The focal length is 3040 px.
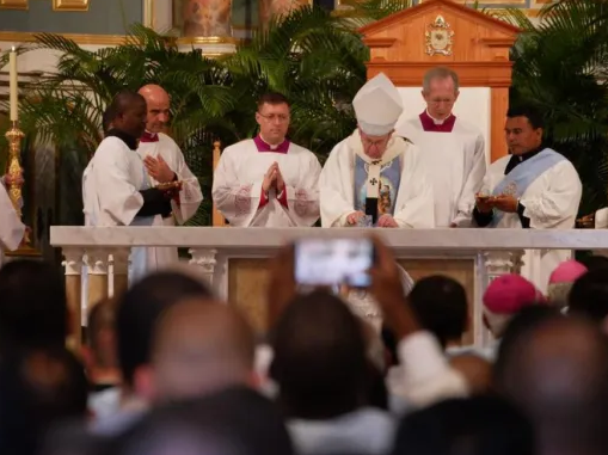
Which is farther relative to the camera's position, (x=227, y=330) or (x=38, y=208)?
(x=38, y=208)

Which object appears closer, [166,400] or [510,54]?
[166,400]

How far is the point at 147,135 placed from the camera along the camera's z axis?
2057 cm

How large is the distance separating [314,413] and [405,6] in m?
21.2

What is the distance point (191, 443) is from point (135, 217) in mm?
15187

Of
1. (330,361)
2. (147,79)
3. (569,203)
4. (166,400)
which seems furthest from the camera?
(147,79)

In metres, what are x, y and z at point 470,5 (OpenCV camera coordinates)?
(1.53, -2.04, 27.94)

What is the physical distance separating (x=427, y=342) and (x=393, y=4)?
19689mm

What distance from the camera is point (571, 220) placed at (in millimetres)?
18962

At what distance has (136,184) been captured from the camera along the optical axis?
18.5 m

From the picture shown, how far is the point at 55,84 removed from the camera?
25.4 meters

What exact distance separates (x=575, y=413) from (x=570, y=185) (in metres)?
14.2

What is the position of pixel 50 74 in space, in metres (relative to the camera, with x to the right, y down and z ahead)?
(-2.21, -1.33, 26.50)

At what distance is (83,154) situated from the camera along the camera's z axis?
26614 millimetres

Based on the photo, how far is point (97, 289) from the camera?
16.2 meters

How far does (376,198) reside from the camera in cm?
1781

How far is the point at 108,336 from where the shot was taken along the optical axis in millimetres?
7409

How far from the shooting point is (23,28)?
27.6m

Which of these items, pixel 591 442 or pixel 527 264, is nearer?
pixel 591 442

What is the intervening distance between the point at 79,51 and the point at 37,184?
2060 mm

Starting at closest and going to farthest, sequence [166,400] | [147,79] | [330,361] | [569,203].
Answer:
[166,400], [330,361], [569,203], [147,79]

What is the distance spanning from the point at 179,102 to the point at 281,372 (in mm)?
19578

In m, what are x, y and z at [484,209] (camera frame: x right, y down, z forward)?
(1.07, -0.11, 17.96)
